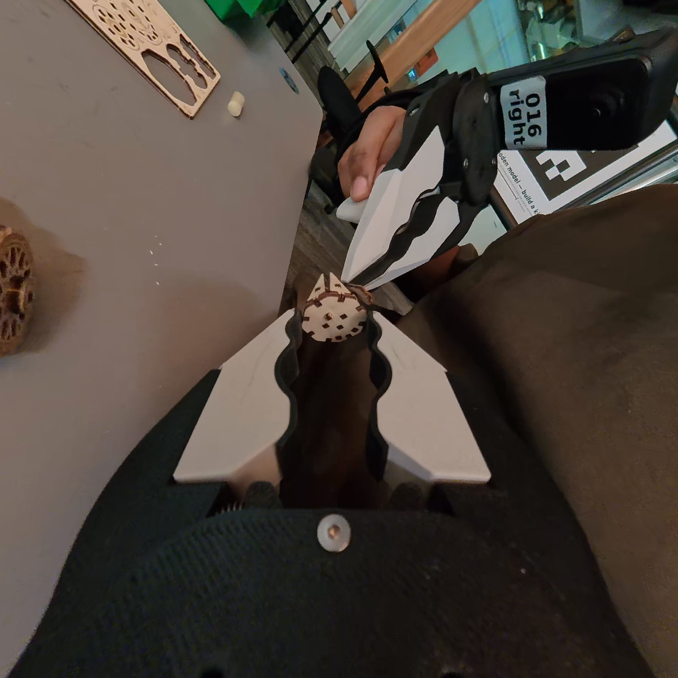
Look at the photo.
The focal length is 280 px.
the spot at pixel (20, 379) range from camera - 3 inches
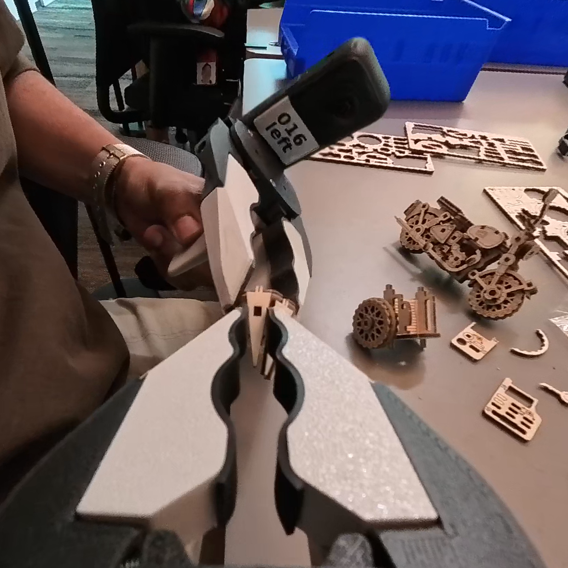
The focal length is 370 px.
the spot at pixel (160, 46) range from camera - 41 inches
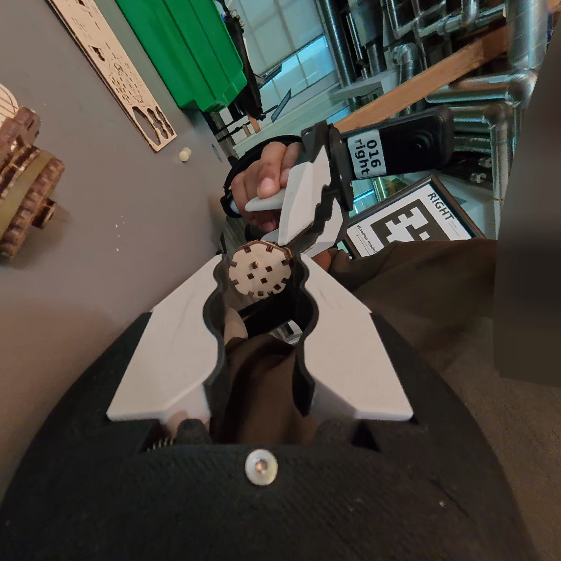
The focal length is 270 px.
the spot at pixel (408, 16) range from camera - 136 inches
